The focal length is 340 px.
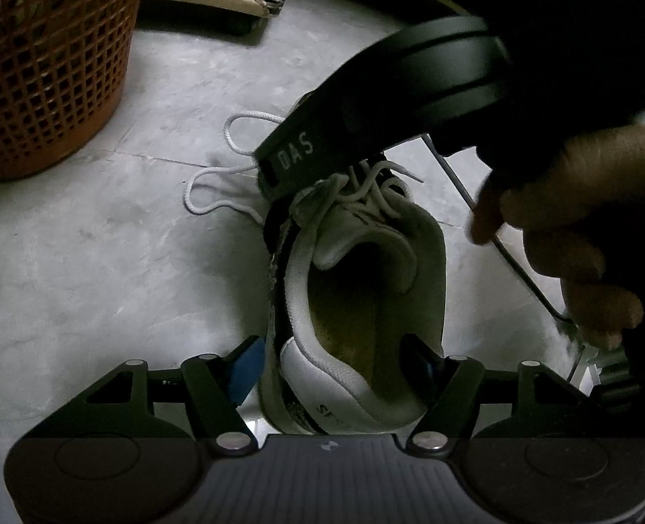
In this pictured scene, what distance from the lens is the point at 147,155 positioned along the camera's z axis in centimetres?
24.7

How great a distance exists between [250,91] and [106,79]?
159mm

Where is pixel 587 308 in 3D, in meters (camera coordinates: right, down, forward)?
(0.092, 0.017, 0.089)

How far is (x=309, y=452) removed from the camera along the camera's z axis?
54 mm

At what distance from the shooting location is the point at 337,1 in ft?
1.603

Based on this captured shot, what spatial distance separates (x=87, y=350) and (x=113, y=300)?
0.136 feet

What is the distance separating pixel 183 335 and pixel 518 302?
364mm

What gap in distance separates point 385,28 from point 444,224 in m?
0.424

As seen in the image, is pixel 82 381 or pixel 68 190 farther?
pixel 68 190

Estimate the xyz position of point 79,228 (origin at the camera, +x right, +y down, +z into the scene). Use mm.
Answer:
(-186, -26, 205)

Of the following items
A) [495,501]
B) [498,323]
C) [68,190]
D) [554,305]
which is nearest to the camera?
[495,501]

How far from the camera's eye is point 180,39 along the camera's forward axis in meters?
0.310

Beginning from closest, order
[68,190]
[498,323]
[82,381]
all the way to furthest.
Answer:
1. [82,381]
2. [68,190]
3. [498,323]

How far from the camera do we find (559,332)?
376mm

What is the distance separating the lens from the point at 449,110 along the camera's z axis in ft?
0.211

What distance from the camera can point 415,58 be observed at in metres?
0.062

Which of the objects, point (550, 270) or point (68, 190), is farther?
point (68, 190)

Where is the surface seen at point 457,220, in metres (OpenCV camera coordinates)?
(0.155, -0.047, 0.360)

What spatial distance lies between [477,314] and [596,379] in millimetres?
247

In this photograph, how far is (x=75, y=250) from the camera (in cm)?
19.9

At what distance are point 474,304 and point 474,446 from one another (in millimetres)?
304

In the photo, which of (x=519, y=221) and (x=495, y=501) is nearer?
(x=495, y=501)

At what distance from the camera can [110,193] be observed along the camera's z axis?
0.734 ft
